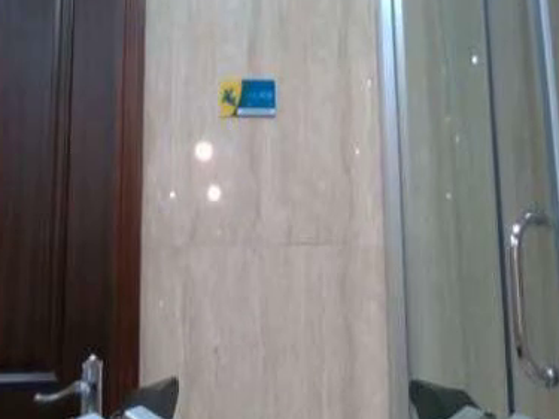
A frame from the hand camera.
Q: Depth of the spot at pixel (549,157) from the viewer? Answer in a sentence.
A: The camera is separated from the spot at pixel (549,157) by 22.3 inches.
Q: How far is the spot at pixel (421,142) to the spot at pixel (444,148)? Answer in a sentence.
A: In the real scene, the spot at pixel (421,142) and the spot at pixel (444,148) are separated by 1.9 inches, point to point.
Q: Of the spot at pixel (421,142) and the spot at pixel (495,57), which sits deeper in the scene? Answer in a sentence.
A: Of the spot at pixel (421,142) and the spot at pixel (495,57), the more remote from the camera is the spot at pixel (421,142).
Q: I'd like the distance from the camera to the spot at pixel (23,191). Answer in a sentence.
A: The image puts the spot at pixel (23,191) at a depth of 40.6 inches.
